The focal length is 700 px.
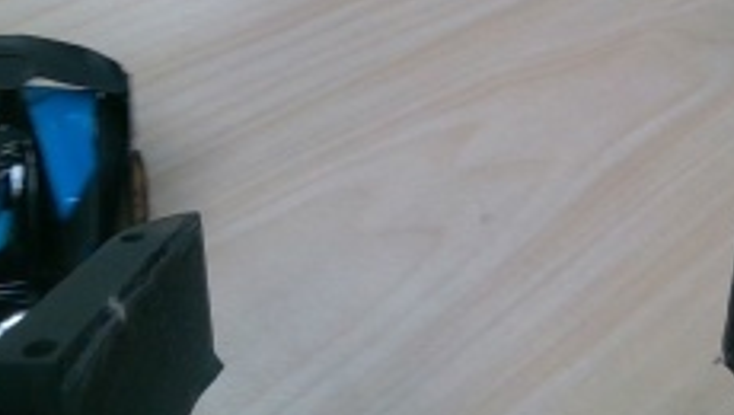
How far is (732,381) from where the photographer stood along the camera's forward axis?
18.0 cm

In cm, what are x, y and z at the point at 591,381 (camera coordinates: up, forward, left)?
(-4.5, 17.6, -5.8)

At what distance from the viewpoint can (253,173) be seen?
19.2cm

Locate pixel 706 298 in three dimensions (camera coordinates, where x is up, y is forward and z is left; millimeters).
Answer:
(-26, 191, -96)

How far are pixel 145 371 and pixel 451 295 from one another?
0.375 ft

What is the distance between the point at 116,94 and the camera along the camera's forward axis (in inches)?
6.42

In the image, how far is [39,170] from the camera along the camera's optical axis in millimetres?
154

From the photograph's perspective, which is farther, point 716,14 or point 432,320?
point 716,14

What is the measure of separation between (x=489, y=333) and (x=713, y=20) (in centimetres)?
15.2

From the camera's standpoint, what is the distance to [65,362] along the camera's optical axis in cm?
6.5

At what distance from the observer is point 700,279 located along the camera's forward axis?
19.4 centimetres

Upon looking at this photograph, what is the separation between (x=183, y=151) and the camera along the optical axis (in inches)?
7.59

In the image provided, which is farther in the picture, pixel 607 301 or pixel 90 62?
pixel 607 301

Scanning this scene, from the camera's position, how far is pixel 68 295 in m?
0.076

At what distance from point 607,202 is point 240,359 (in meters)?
0.114

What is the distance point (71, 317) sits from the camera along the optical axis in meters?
0.071

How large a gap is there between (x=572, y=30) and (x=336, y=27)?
3.18 inches

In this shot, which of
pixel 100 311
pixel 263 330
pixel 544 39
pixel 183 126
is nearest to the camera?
pixel 100 311

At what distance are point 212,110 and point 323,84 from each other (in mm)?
34

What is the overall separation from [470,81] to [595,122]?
41 mm

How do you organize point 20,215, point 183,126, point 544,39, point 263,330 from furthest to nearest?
point 544,39, point 183,126, point 263,330, point 20,215

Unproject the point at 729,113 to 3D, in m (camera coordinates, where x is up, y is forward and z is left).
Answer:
(0.031, 0.224, -0.121)
